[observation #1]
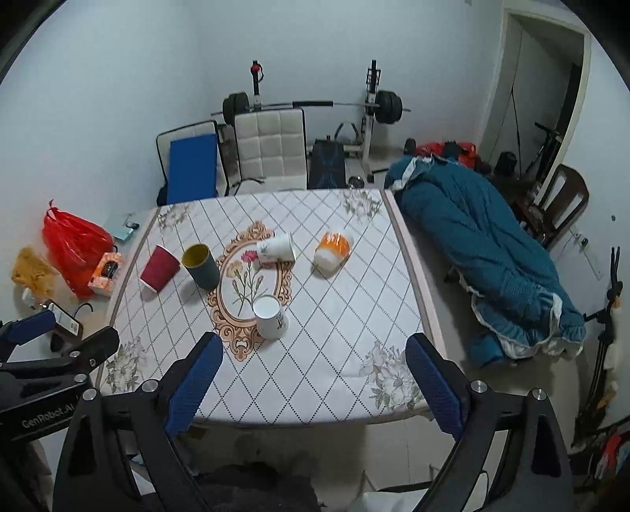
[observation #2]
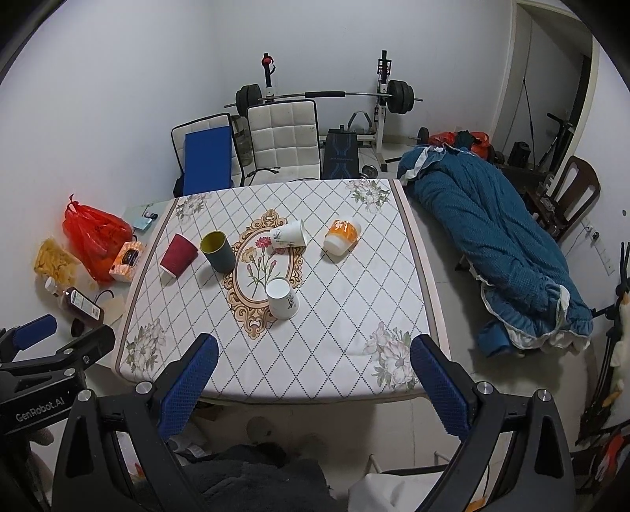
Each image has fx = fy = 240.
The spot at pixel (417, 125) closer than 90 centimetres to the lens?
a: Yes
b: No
b

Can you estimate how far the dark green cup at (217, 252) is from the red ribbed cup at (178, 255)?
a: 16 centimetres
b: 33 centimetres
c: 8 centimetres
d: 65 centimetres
a

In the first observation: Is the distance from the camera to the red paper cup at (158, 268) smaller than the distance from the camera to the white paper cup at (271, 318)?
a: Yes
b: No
b

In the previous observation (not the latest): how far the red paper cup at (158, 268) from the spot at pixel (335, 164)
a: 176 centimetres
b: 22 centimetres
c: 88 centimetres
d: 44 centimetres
a

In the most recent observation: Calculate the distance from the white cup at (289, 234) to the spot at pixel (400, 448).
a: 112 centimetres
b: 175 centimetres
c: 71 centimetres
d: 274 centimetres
a

